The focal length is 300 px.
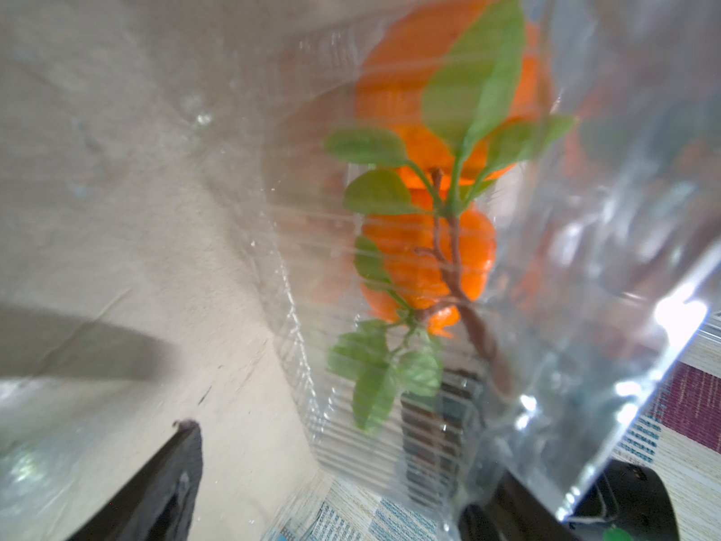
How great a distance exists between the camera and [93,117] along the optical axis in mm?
51

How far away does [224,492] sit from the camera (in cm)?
17.5

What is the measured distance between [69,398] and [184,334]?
3.2cm

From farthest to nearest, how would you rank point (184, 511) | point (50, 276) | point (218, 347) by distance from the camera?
point (218, 347)
point (184, 511)
point (50, 276)

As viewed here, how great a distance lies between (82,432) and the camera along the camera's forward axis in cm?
7.5

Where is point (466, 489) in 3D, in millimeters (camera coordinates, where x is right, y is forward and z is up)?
(29, 91, -58)

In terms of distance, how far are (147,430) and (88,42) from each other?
0.106 meters

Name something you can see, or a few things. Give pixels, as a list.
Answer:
- clamshell (599, 225)
- brown stem (454, 267)

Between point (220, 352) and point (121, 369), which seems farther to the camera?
point (220, 352)

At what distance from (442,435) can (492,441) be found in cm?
2.0

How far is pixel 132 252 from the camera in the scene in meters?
0.068

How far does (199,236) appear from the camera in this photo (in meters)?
0.084

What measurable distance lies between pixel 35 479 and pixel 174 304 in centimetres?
5.1

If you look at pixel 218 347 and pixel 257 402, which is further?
pixel 257 402

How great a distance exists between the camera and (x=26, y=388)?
59mm

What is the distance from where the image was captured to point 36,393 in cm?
6.1

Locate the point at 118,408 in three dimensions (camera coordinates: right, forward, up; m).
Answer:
(-0.072, 0.083, -0.039)

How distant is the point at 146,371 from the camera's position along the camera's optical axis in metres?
0.087
